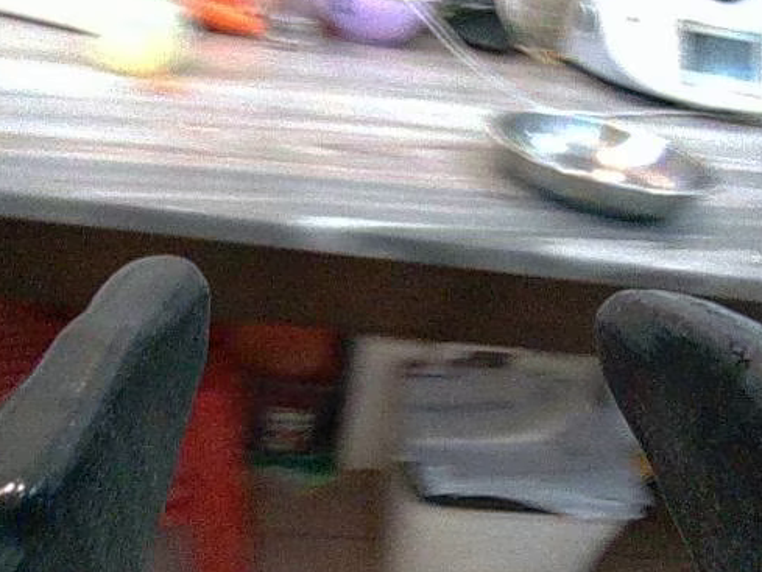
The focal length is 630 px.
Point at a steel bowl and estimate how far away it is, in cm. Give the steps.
Location: (620, 189)
Opposite edges: (499, 144), (708, 190)
Apparent size = sqrt((708 - 499)^2 + (190 - 144)^2) = 214 px
Physical size: about 14.3 cm
Distance from the camera = focal length * physical size / apparent size = 630 * 14.3 / 214 = 42.1 cm
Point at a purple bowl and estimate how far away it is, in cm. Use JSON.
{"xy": [368, 10], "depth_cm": 74.8}
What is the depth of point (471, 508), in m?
0.833
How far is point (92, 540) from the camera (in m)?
0.063
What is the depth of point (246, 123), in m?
0.452
